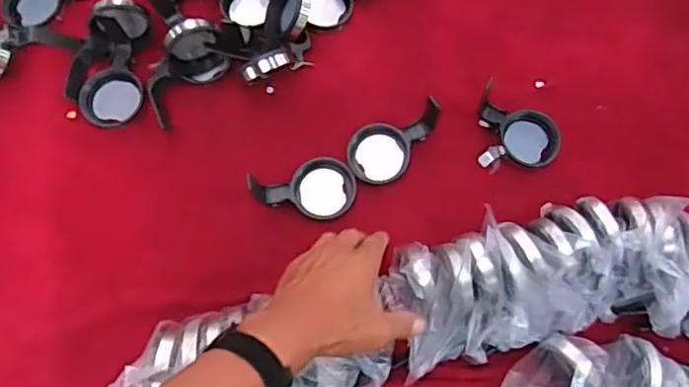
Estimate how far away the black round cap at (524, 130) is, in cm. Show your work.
Opposite edges: (490, 80), (490, 168)
Actual size: about 9.8 cm
Size in the image = 168 - 80 = 88 px
Focal length: about 620 px
Depth = focal length * actual size / size in the image = 620 * 9.8 / 88 = 69.0 cm
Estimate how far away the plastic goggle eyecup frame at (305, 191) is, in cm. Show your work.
Opposite edges: (254, 198), (353, 173)
Actual size: about 11.2 cm
Size in the image = sqrt((353 - 254)^2 + (198 - 173)^2) = 102 px
Depth = focal length * actual size / size in the image = 620 * 11.2 / 102 = 68.1 cm
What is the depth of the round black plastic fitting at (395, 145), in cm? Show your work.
Opposite edges: (346, 157), (440, 113)
Actual size: about 11.5 cm
Size in the image = sqrt((440 - 346)^2 + (157 - 113)^2) = 104 px
Depth = focal length * actual size / size in the image = 620 * 11.5 / 104 = 68.6 cm
